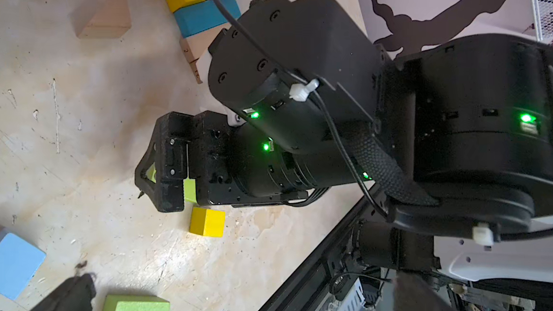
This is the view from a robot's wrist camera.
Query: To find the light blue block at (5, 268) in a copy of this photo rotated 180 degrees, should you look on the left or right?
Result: right
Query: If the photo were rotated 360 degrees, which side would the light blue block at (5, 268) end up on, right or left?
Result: left
